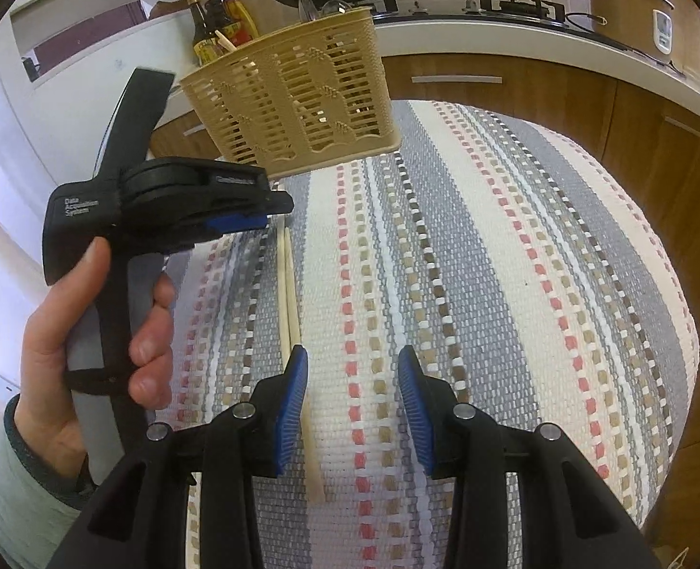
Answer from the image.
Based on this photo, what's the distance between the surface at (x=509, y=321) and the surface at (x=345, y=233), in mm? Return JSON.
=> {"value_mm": 130}
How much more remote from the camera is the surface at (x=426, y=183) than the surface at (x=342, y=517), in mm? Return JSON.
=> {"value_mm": 114}
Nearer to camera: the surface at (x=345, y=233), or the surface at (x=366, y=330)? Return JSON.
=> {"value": "surface at (x=366, y=330)"}
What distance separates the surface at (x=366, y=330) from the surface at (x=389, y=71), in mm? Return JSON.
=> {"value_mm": 406}
